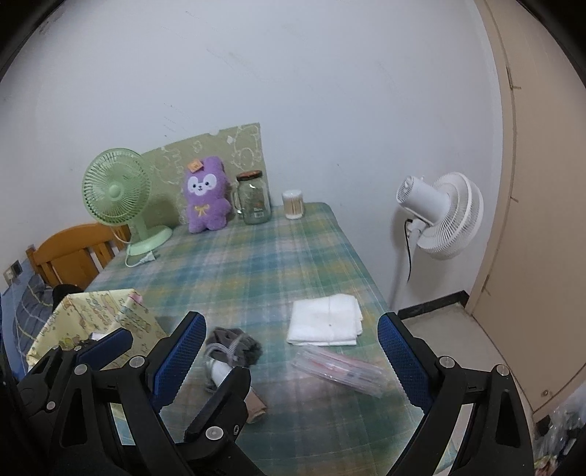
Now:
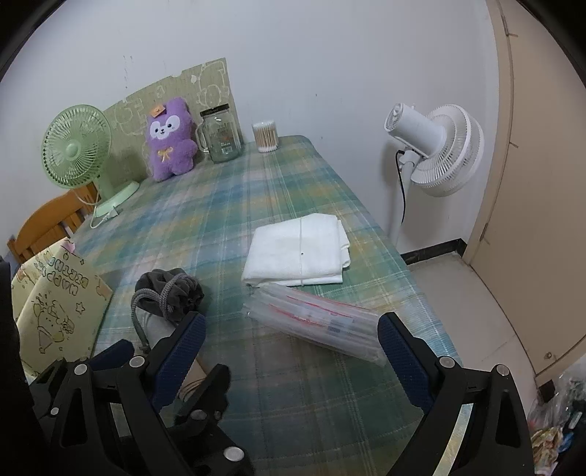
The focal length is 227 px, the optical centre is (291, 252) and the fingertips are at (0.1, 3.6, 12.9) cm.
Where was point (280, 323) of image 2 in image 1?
[315, 370]
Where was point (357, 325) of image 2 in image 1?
[365, 373]
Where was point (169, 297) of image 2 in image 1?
[236, 350]
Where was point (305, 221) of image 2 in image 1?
[332, 300]
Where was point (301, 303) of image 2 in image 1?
[329, 358]
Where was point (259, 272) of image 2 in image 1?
[300, 336]
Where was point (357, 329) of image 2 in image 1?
[365, 376]
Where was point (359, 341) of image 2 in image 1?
[366, 382]
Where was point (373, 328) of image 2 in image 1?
[375, 374]
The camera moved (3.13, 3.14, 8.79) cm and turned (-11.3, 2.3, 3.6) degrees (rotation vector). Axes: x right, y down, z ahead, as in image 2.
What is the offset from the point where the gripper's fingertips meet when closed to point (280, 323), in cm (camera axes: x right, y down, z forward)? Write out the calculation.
In image 1: (315, 370)
Lens distortion: too large to triangulate
Depth ≈ 15.1 cm
Right of the camera ≈ -0.8 cm
Down from the camera ≈ 4.9 cm
Offset = (right, down, depth) − fingertips = (-0.8, 4.9, 15.1) − (0.1, 3.6, 12.9) = (-0.9, 1.3, 2.2) cm
Is that point where the fingertips would close? no
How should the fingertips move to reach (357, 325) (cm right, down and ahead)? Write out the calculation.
In image 1: (365, 373)
Lens distortion: too large to triangulate
Depth ≈ 14.2 cm
Right of the camera ≈ 4.4 cm
Down from the camera ≈ 4.9 cm
Offset = (right, down, depth) − fingertips = (4.4, 4.9, 14.2) − (0.1, 3.6, 12.9) = (4.3, 1.3, 1.3) cm
Is that point where the fingertips would close? maybe
